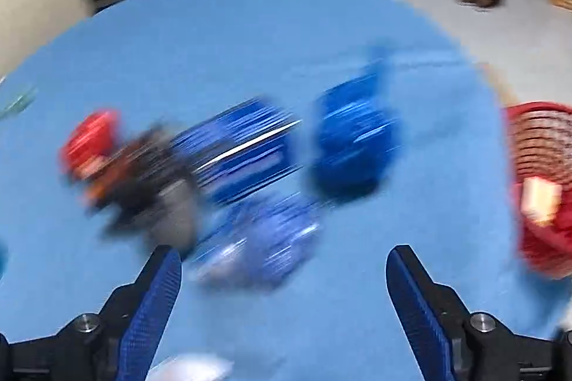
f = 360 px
width of the blue foil pack seen at (x=240, y=150)?
About 10 cm
